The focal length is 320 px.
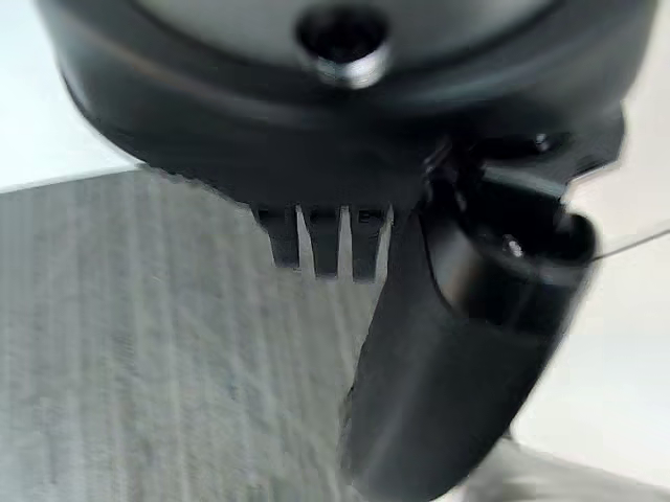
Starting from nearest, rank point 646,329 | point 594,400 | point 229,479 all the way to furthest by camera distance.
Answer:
point 646,329 < point 594,400 < point 229,479

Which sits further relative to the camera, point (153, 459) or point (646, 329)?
point (153, 459)

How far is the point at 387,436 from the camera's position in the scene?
0.277ft

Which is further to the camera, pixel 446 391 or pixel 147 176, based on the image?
pixel 147 176

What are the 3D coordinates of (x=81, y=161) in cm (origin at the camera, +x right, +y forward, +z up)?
(-52.2, 61.2, 19.8)

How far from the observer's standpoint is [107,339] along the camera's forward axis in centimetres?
55.0

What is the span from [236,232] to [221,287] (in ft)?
0.34

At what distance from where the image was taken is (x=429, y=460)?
8.5cm

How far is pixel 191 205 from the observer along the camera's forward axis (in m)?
0.60

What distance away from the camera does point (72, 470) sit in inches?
20.26

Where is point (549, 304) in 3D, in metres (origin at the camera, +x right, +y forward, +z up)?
(0.034, 0.054, -0.007)

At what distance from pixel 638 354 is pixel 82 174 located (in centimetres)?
94.0

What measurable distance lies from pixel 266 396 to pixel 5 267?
0.53 meters

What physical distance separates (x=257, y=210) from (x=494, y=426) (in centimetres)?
9.0

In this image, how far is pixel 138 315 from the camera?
1.835 ft

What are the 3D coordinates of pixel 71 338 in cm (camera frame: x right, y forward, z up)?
(-48.3, 54.8, -13.0)

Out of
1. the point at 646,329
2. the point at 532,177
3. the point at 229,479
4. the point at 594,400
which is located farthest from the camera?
the point at 229,479

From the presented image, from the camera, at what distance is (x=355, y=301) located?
1.937ft

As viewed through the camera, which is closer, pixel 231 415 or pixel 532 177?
pixel 532 177

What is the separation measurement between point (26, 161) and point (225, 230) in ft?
1.29

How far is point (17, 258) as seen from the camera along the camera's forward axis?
0.57 m

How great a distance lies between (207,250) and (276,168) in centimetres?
58.2

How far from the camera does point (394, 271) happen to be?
0.220 ft
